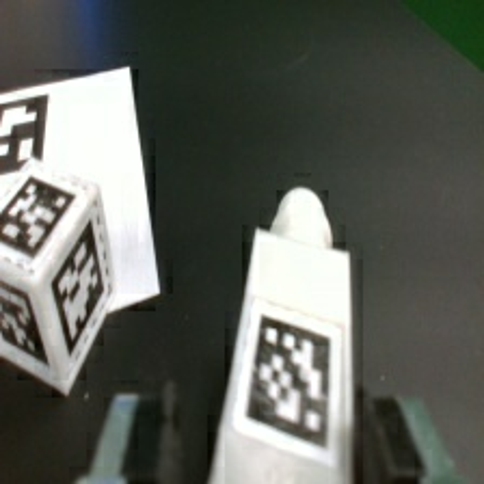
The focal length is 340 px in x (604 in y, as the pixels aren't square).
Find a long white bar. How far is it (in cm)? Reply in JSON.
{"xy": [294, 325], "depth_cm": 9.7}
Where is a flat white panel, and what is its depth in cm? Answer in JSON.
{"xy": [98, 130], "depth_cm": 19.9}
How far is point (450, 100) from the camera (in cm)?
22.7
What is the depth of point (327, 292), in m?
0.10
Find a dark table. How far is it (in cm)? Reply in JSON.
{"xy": [411, 130], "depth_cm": 20.8}
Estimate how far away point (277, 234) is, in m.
0.12
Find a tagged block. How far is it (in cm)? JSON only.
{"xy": [55, 271], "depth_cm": 10.8}
